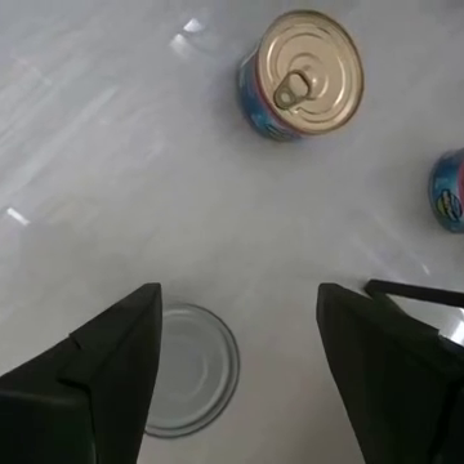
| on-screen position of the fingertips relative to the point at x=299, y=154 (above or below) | below |
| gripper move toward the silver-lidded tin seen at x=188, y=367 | 19 millimetres to the left; 116 millimetres down; 127 millimetres forward |
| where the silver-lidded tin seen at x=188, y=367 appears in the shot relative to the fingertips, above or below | below |
